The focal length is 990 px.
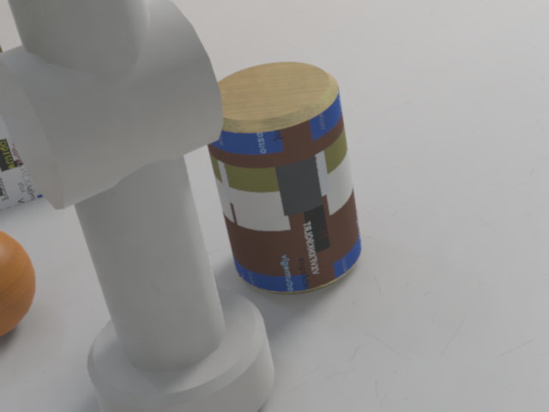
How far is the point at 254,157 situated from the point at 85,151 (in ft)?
0.448

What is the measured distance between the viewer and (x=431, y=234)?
0.573m

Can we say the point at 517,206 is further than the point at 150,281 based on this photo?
Yes

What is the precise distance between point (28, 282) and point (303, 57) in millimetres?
350

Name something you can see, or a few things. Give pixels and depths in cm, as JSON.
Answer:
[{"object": "can", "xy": [286, 178], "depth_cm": 50.2}]

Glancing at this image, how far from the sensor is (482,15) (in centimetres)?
82.2

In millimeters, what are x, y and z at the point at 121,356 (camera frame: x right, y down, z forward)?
(-73, 72, 471)

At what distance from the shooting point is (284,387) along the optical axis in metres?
0.486

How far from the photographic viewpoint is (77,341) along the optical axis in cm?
54.4

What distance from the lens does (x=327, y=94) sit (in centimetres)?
50.2

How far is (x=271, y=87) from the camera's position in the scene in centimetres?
51.7

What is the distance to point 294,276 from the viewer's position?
1.757 ft

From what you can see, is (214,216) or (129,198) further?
(214,216)

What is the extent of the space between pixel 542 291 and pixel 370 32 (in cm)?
37.5

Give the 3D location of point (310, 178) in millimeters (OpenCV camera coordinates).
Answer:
(18, -14, 506)

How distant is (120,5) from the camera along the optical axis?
37.0 centimetres

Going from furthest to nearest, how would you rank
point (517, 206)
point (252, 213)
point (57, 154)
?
point (517, 206) → point (252, 213) → point (57, 154)

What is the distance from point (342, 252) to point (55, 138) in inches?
8.47
